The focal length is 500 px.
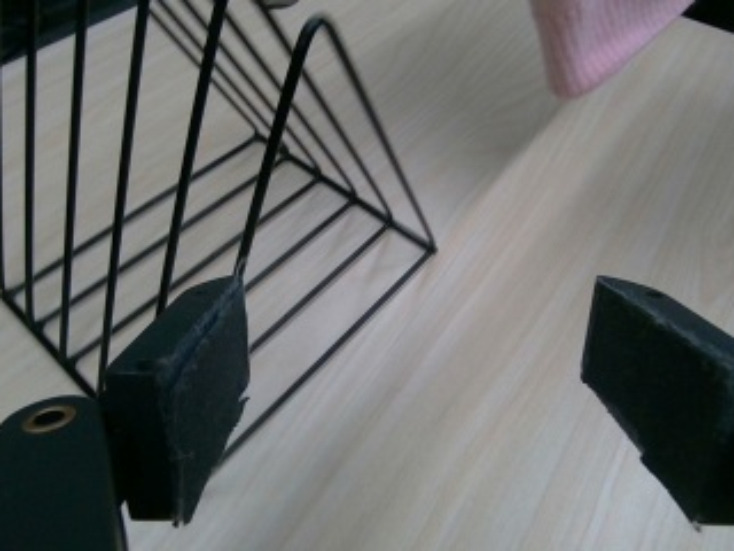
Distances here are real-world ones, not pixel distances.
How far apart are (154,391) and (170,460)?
0.036ft

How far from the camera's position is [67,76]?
40.4 cm

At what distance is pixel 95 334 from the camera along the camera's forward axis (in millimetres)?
272

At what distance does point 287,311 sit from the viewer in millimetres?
282

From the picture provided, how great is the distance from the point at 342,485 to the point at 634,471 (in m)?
0.14

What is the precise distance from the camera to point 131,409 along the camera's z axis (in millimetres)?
69

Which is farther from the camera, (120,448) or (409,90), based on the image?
(409,90)

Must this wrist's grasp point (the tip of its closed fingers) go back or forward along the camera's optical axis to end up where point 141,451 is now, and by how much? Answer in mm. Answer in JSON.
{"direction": "back", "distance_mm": 43}

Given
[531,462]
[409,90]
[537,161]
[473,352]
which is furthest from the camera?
[409,90]

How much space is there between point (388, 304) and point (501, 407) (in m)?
0.08

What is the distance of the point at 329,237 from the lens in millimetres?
316

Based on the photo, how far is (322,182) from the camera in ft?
1.13

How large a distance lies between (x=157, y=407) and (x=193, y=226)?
0.27m

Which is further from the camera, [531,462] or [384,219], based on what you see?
[384,219]

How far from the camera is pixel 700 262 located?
1.038ft

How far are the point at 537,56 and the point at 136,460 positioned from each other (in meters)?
0.48

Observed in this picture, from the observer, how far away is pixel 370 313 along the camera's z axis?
283mm

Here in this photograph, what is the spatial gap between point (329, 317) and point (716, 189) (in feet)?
0.98

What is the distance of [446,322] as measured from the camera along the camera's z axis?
0.28 meters

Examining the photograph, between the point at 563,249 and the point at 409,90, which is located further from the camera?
the point at 409,90

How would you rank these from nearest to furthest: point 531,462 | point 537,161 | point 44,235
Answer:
point 531,462
point 44,235
point 537,161

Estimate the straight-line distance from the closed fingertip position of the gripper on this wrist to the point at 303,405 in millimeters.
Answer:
157

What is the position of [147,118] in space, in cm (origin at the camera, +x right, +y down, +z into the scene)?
(-16.6, -11.9, 37.9)

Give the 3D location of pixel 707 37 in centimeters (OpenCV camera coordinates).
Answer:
(33.2, -23.1, 47.6)

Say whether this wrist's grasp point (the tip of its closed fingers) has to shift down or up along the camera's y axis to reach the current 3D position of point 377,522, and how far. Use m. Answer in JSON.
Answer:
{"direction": "down", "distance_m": 0.103}

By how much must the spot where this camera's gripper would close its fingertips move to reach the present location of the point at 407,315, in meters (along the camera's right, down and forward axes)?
(0.012, 0.015, 0.172)

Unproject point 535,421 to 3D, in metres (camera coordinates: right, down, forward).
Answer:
(0.086, 0.074, 0.253)
